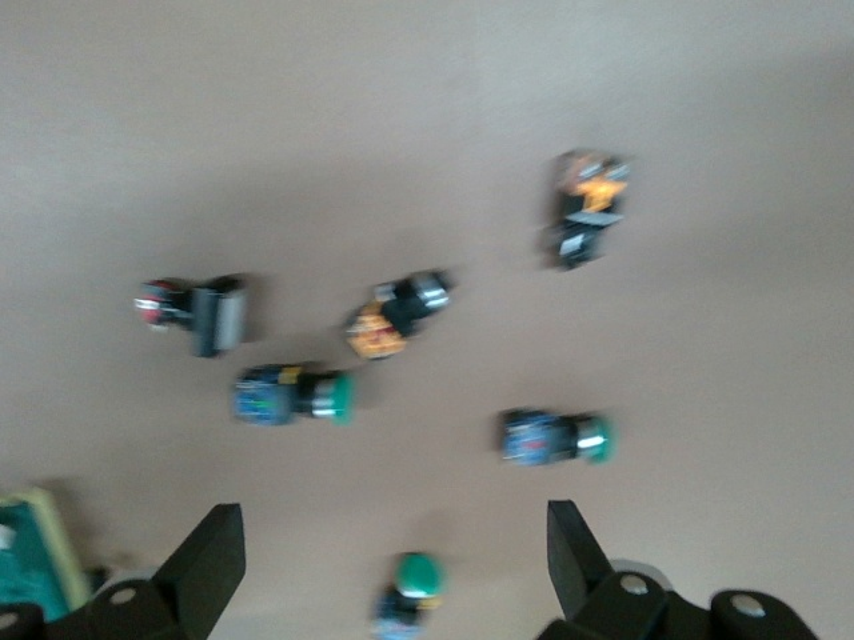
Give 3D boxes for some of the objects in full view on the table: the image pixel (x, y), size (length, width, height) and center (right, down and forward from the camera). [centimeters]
small toy figure: [590, 183]; [7.5, 3.6, 3.4]; [10.3, -7.2, 34.0] cm
small toy figure: [214, 311]; [7.1, 4.7, 3.3]; [-15.9, -0.6, 34.8] cm
small toy figure: [380, 328]; [7.7, 3.8, 2.6]; [-2.1, -0.8, 35.9] cm
small toy figure: [268, 395]; [8.1, 3.8, 3.1]; [-9.4, 5.2, 37.3] cm
small toy figure: [531, 436]; [8.5, 3.7, 2.9]; [9.9, 8.8, 39.9] cm

